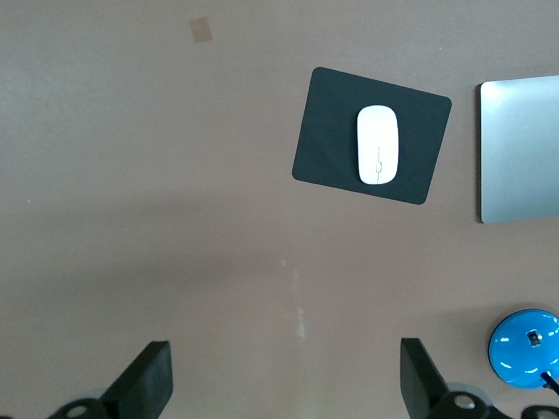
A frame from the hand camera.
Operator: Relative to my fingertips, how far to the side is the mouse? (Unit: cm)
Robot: 10.1 centimetres right.
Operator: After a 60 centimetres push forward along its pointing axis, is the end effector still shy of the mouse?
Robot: Nope.
